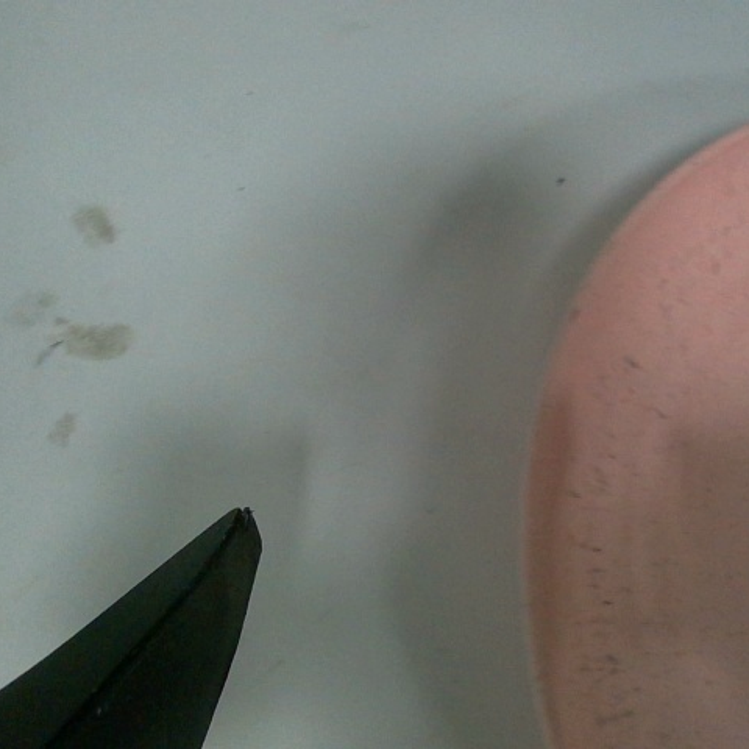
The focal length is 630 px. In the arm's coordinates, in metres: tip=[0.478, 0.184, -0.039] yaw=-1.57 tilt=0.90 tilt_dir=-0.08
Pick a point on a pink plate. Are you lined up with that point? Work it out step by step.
Pink plate: pixel (746, 367)
Going straight down, the gripper lands at: (462, 542)
Offset right in the picture ≈ 0.067 m
Offset up in the picture ≈ 0.043 m
Picture right, in the arm's axes = (cos(yaw), sin(yaw)) = (cos(-1.57), sin(-1.57)) = (0.001, -1.000)
Picture up, in the arm's axes = (-sin(yaw), cos(yaw)) = (1.000, 0.001)
Move = offset right · picture right + offset up · picture up = 0.067 · (0.001, -1.000) + 0.043 · (1.000, 0.001) = (0.043, -0.067) m
Target = tip + move = (0.478, 0.184) + (0.043, -0.067) = (0.521, 0.117) m
Distance to move = √(0.043² + (-0.067)²) = 0.080 m
Lined up (within 0.02 m)? 0.080 ≥ 0.02, so no
